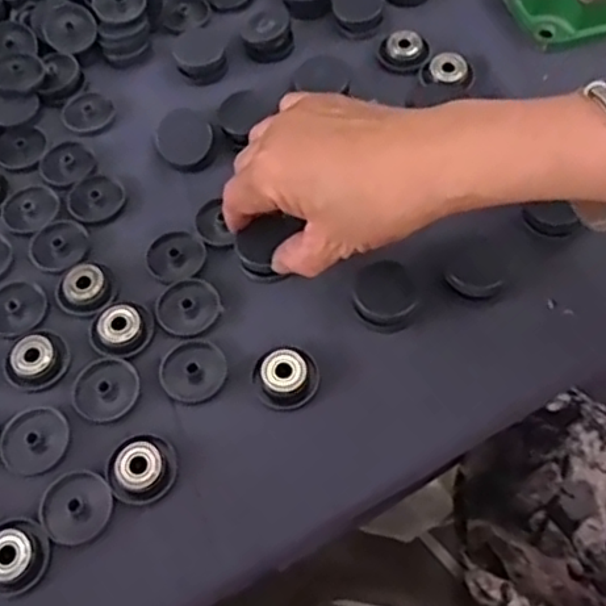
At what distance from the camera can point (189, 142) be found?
451 millimetres

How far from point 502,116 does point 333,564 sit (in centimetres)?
59.3

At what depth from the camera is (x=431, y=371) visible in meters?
0.395

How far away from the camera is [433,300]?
398 millimetres

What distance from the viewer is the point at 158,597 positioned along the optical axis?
0.358 meters

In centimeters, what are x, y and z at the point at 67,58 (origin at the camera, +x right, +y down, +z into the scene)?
(-15.3, -15.9, 49.6)

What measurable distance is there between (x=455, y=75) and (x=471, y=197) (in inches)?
7.10

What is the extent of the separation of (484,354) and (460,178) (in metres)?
0.112

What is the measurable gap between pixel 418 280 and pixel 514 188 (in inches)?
3.44

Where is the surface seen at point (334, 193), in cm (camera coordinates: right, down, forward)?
(1.4, -4.7, 33.4)

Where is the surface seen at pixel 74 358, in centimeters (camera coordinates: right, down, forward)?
(-11.9, 2.9, 39.9)

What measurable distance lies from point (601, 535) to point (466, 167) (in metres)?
0.233

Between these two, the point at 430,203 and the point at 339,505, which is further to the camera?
the point at 339,505

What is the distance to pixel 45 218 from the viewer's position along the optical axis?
0.450 m

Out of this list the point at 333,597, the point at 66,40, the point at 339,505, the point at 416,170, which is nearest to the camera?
the point at 416,170

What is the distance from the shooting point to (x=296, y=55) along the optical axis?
1.637 feet

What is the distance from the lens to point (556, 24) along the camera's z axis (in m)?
0.487

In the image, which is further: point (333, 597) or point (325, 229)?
point (333, 597)

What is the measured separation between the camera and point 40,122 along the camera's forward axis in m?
0.483

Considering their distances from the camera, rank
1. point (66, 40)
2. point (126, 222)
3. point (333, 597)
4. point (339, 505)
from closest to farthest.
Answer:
point (339, 505) < point (126, 222) < point (66, 40) < point (333, 597)

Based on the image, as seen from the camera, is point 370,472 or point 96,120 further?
point 96,120

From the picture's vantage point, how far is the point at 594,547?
433 mm

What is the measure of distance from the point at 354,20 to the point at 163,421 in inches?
11.43
